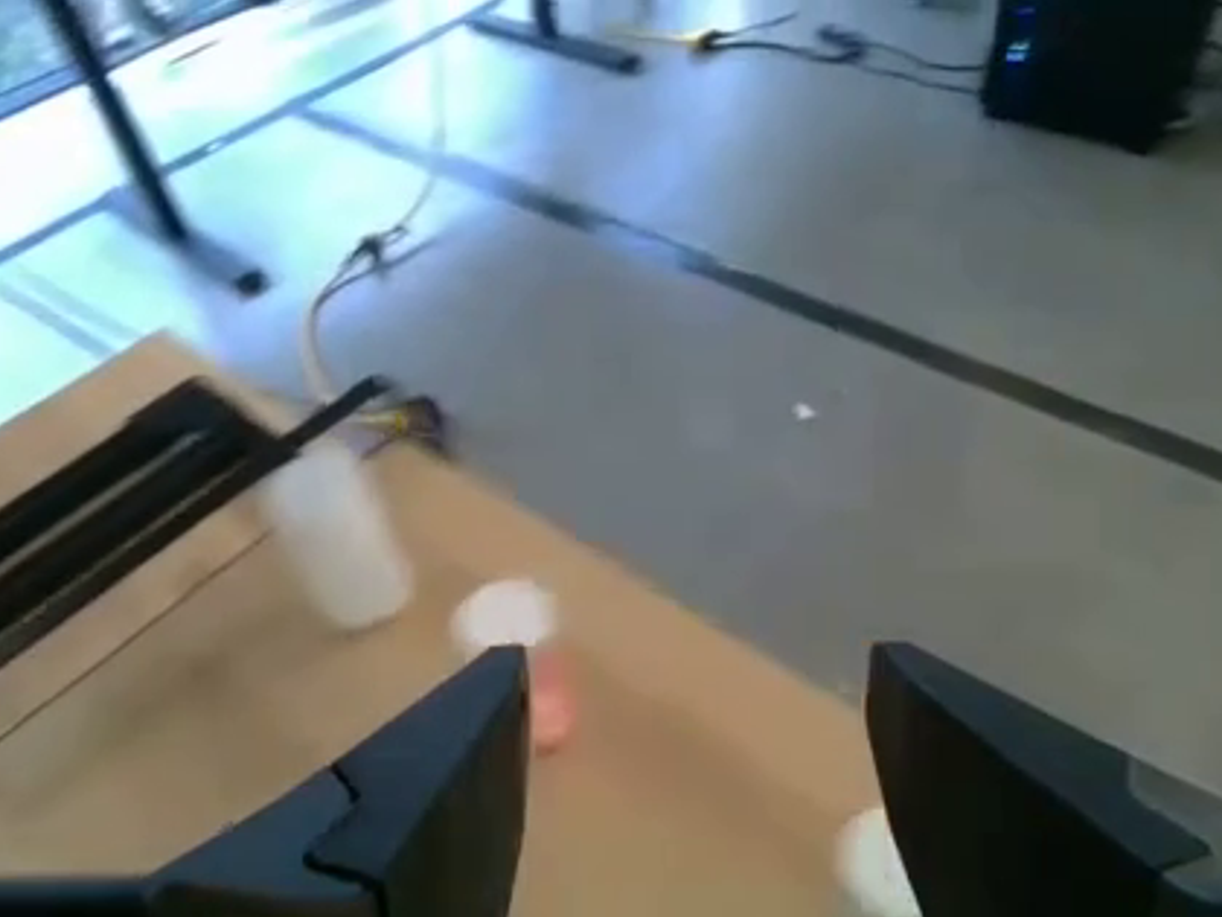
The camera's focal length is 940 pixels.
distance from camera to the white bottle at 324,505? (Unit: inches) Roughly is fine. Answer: Somewhere near 12 in.
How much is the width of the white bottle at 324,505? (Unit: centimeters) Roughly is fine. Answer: Probably around 3 cm.
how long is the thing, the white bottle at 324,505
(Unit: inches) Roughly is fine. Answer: Probably 3 in.
